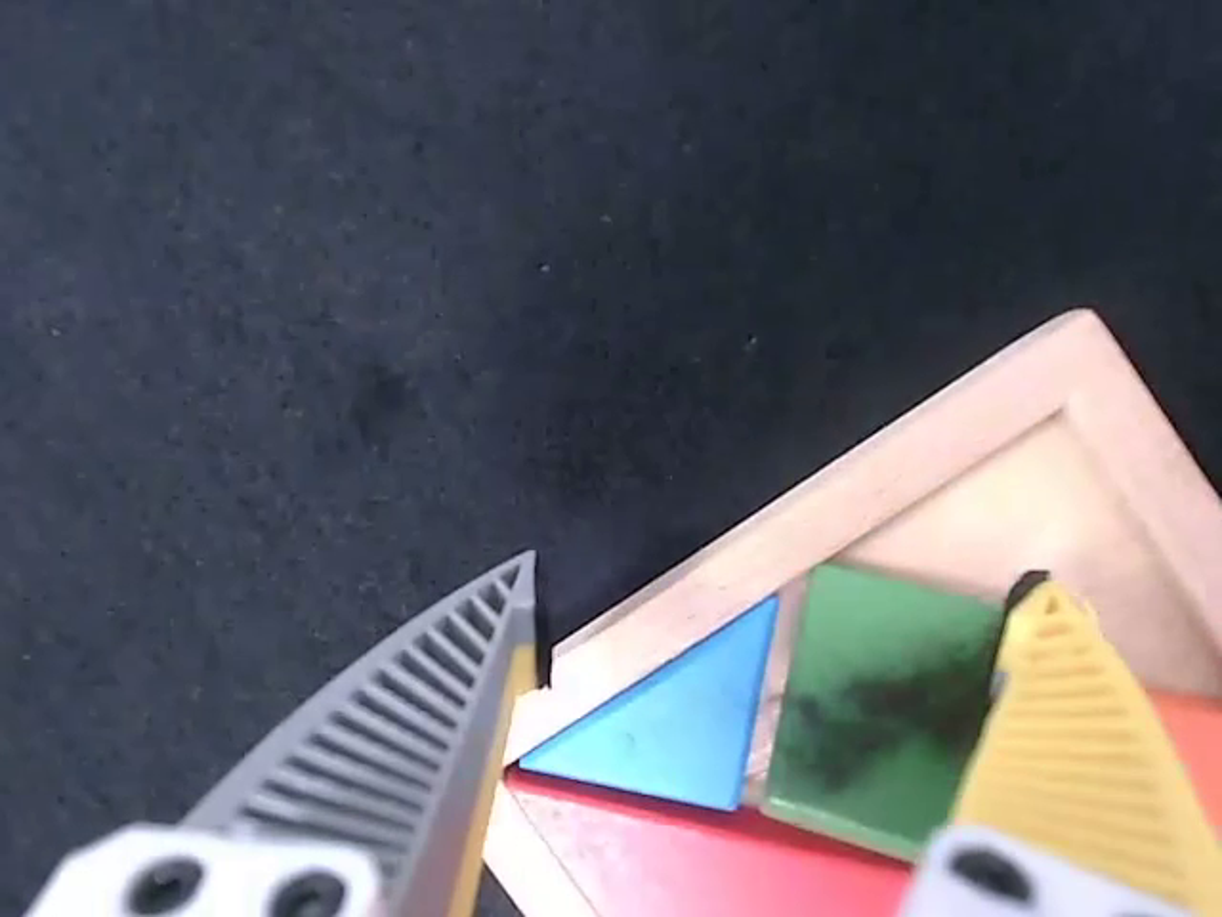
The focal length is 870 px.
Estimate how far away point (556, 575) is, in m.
0.14
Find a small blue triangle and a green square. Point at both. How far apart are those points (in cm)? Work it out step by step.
Small blue triangle: pixel (671, 711), depth ≈ 13.2 cm
Green square: pixel (879, 698), depth ≈ 12.7 cm
Gap across the image ≈ 3.0 cm
Depth gap = 13.2 − 12.7 = 0.5 cm
Total distance = √(gap across the image² + depth gap²) = √(3.0² + 0.5²) = 3.0 cm
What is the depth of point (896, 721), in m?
0.13
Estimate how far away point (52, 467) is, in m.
0.14
